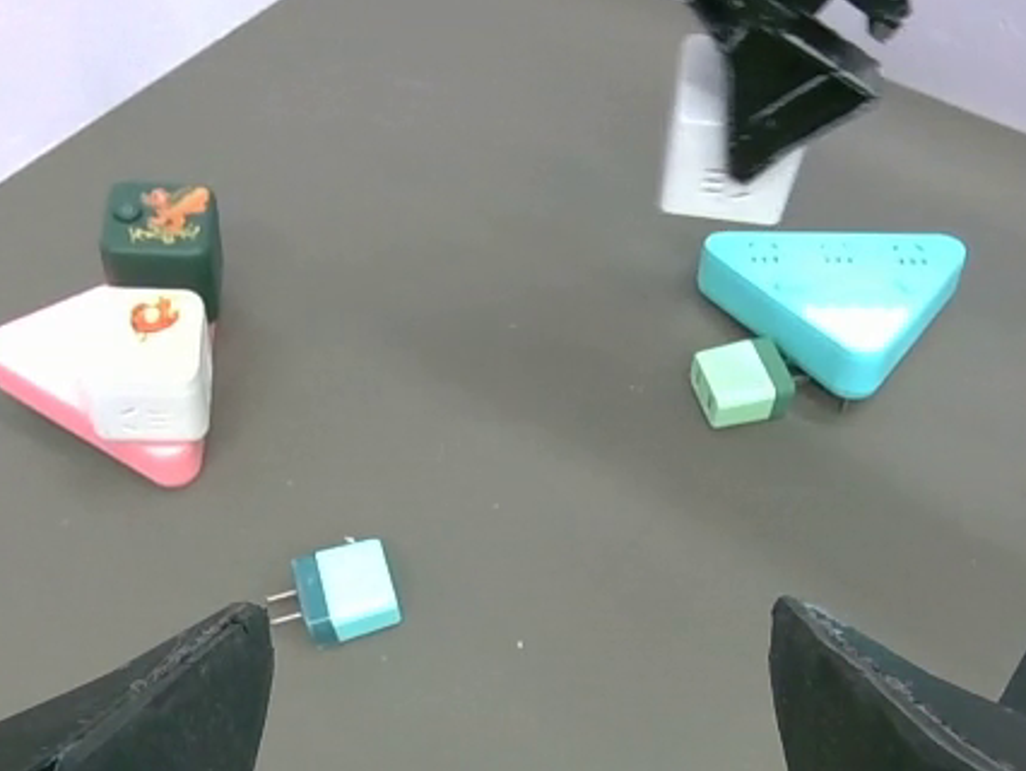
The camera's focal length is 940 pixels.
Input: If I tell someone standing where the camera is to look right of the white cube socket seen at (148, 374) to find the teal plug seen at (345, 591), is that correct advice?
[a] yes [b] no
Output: a
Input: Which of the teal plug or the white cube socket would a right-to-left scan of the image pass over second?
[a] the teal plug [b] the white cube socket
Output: b
